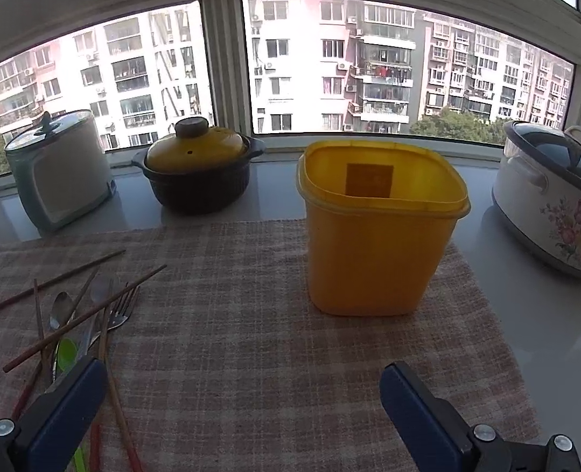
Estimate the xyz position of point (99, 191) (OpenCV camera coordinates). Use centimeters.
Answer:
(-31.1, -8.0, 48.0)

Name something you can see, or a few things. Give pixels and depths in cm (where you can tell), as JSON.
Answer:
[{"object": "yellow tub", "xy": [380, 231], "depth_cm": 24.5}, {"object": "flowered rice cooker", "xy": [567, 206]}]

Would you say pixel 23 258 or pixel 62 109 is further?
pixel 62 109

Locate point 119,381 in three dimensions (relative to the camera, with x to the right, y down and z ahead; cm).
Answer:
(-15.4, 13.3, 25.2)

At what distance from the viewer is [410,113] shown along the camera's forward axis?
0.640m

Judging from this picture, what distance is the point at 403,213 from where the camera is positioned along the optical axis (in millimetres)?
228

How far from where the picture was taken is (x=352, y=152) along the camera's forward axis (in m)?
0.321

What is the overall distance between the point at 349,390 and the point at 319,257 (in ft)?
0.388

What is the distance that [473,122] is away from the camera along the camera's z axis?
25.77 inches

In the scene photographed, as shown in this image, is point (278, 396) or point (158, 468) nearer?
point (158, 468)

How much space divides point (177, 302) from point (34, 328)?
0.182 meters

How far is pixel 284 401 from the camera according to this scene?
0.251 m

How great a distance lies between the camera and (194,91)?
0.571 m

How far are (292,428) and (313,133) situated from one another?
55.2 cm

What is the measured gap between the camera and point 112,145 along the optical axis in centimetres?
61.3

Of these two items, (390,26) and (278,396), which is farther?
(390,26)

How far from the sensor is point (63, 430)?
62 mm

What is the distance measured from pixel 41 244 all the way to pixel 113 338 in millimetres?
254
